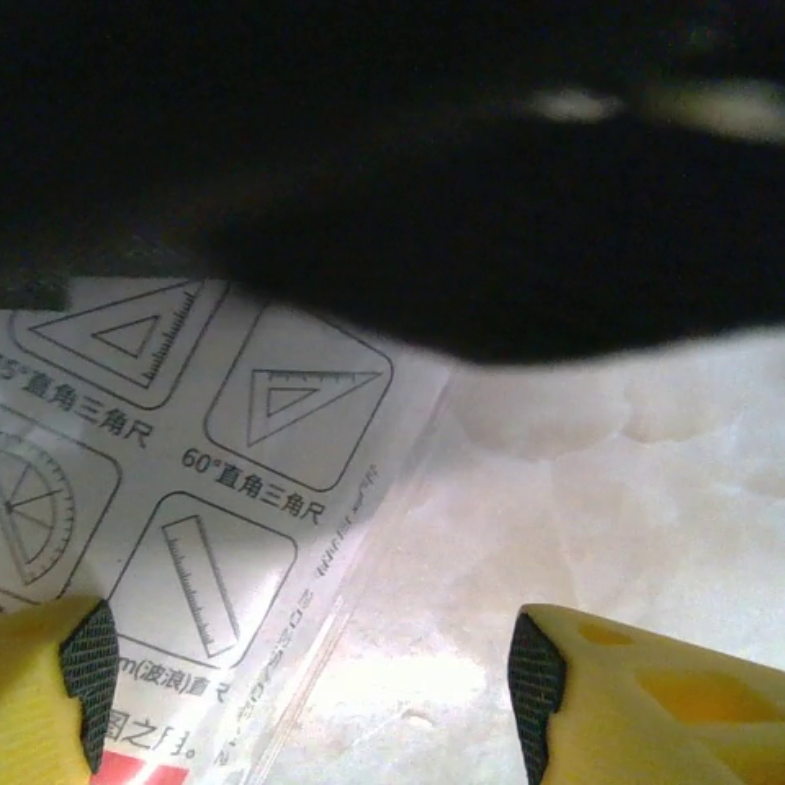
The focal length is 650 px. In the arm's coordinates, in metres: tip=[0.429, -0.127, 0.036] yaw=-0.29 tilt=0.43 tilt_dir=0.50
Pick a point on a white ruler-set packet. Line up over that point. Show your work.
White ruler-set packet: at (123, 475)
Spot straight below the gripper: (280, 579)
Offset right in the picture ≈ -0.026 m
Offset up in the picture ≈ 0.021 m
Picture right, in the arm's axes = (cos(yaw), sin(yaw)) = (cos(-0.29), sin(-0.29)) = (0.958, -0.286)
Picture up, in the arm's axes = (-sin(yaw), cos(yaw)) = (0.286, 0.958)
Move = offset right · picture right + offset up · picture up = -0.026 · (0.958, -0.286) + 0.021 · (0.286, 0.958) = (-0.019, 0.028) m
New position = tip + move = (0.429, -0.127) + (-0.019, 0.028) = (0.410, -0.099) m
Distance to move = √((-0.019)² + 0.028²) = 0.034 m
Lined up to begin with (within 0.02 m)? 0.034 ≥ 0.02, so no
